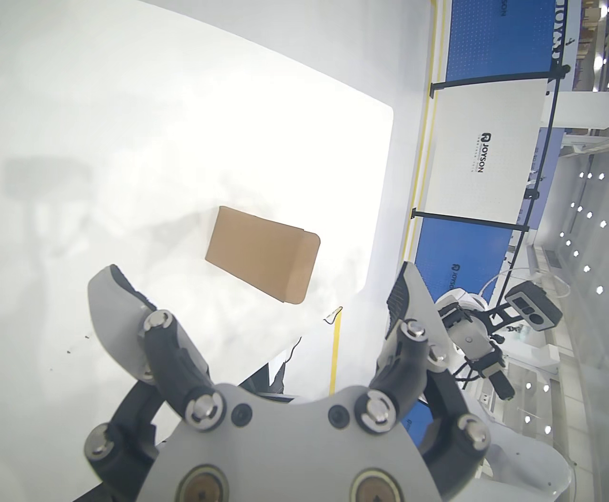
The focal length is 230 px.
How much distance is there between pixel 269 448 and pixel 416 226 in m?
3.358

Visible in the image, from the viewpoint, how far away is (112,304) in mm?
74

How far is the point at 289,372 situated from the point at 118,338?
194.1 cm

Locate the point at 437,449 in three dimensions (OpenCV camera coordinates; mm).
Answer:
(43, 58, 63)

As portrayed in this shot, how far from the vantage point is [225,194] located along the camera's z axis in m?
0.332

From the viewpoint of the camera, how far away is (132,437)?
0.219ft

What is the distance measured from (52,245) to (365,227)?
0.700 meters

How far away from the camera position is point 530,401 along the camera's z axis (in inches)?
130.64

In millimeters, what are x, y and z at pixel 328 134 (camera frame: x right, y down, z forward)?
(77, -248, 463)

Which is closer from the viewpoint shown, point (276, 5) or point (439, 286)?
point (276, 5)

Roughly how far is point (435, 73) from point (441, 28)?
0.465 meters

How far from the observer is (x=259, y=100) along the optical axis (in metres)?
0.326

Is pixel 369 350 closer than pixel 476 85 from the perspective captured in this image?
No

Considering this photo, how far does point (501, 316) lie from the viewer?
1.190 feet

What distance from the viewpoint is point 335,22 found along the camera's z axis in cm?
119.3

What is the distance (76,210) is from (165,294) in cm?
14.3

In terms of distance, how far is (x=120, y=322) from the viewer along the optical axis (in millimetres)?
72

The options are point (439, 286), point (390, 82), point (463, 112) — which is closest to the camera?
point (390, 82)

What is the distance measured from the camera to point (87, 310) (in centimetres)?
24.6

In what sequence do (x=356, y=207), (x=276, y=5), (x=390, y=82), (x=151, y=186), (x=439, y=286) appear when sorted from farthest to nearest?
(x=439, y=286), (x=390, y=82), (x=276, y=5), (x=356, y=207), (x=151, y=186)

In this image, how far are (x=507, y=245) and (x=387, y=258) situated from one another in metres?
1.217

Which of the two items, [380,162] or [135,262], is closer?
[135,262]

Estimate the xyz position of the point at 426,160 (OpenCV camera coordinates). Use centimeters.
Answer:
(164.2, -114.4, 269.2)
